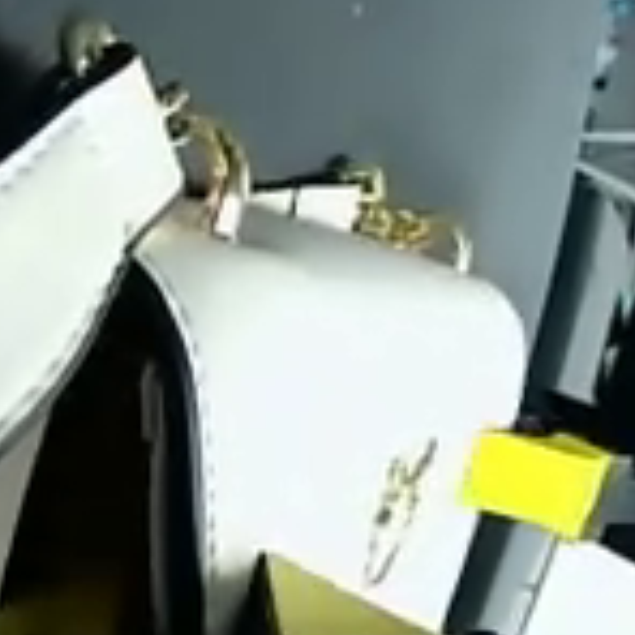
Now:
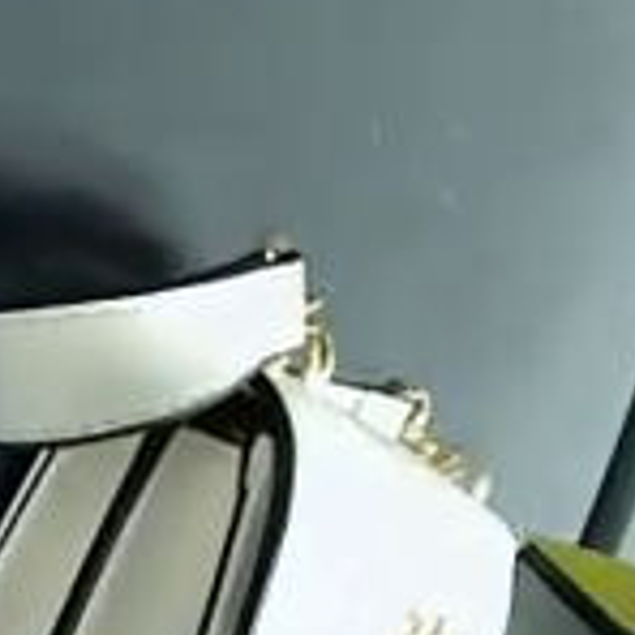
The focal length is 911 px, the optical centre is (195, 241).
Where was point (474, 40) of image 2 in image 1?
out of view
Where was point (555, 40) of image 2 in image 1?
out of view
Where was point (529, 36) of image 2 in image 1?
out of view
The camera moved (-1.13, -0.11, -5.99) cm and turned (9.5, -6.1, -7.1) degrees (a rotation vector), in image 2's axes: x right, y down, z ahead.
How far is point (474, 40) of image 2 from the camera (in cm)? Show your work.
In image 1: out of view, so can't triangulate
Depth: about 28.2 cm
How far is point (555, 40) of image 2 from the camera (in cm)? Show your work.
In image 1: out of view, so can't triangulate
Depth: about 34.3 cm
